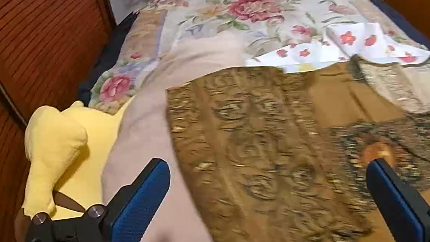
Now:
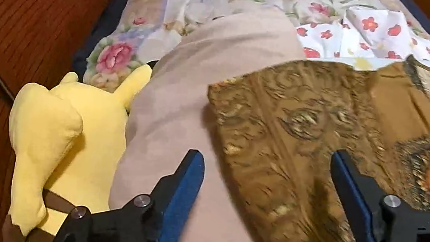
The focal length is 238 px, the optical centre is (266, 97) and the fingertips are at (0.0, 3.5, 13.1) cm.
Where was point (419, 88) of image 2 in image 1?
[361, 82]
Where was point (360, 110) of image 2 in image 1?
[294, 103]
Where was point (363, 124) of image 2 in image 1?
[293, 113]
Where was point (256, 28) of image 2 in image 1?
[207, 47]
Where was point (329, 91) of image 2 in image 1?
[259, 89]
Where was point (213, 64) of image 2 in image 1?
[174, 77]
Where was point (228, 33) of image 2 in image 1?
[187, 55]
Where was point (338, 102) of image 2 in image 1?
[268, 96]
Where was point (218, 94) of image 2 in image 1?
[172, 94]
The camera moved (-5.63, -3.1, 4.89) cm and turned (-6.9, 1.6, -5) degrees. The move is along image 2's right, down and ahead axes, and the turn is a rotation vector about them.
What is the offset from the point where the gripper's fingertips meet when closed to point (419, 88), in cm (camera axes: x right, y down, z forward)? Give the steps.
Match in image 1: (361, 82)
Lens distortion: too large to triangulate
Estimated depth ≈ 21.6 cm
Right of the camera ≈ 16.3 cm
Down from the camera ≈ -0.9 cm
From the fingertips = (right, down, depth) − fingertips = (16.3, -0.9, 21.6) − (0.0, 3.5, 13.1) = (16.3, -4.4, 8.5) cm
Between the fingers? no
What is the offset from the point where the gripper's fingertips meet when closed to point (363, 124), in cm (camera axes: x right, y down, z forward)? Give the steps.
Match in image 1: (293, 113)
Lens distortion: too large to triangulate
Estimated depth ≈ 17.4 cm
Right of the camera ≈ 7.6 cm
Down from the camera ≈ 2.1 cm
From the fingertips = (right, down, depth) − fingertips = (7.6, 2.1, 17.4) − (0.0, 3.5, 13.1) = (7.6, -1.4, 4.3) cm
Between the fingers? no
